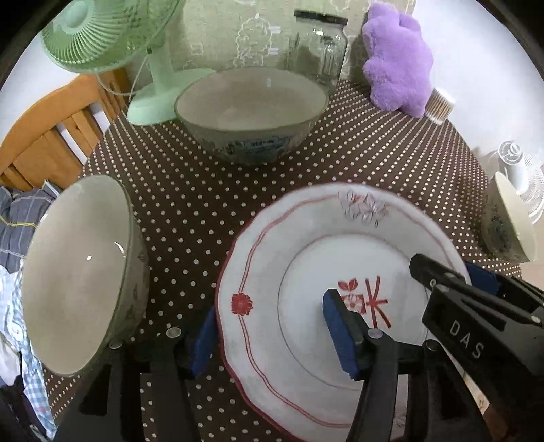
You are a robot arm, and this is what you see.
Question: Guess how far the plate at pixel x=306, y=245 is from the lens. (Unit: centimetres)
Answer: 13.7 centimetres

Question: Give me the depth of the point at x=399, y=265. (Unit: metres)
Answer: 0.136 metres

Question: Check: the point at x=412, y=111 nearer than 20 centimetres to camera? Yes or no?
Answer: no

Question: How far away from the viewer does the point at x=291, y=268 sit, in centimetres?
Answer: 13.1 centimetres

